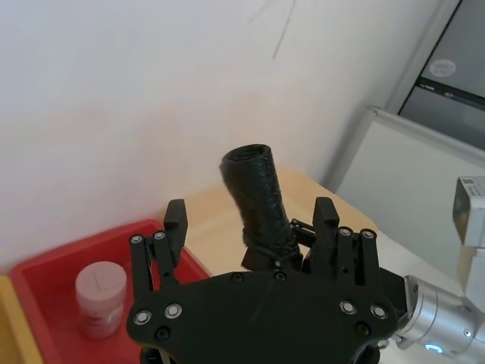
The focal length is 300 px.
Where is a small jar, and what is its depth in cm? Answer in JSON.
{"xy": [101, 280], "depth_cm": 31.7}
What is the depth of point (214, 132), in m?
0.46
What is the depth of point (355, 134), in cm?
78.9
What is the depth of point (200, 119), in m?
0.42
